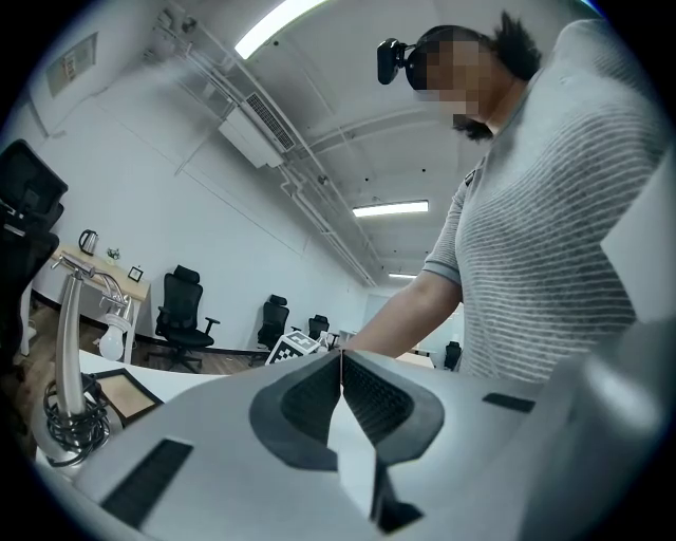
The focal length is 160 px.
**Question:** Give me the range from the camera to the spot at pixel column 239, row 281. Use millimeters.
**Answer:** It's 2267 mm away.

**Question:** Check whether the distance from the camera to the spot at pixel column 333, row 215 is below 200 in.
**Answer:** yes

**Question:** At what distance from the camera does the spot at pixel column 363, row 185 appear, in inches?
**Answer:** Roughly 116 in.

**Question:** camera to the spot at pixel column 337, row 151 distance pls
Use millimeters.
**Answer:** Maybe 2340 mm.

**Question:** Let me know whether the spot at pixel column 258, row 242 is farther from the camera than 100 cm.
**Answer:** yes

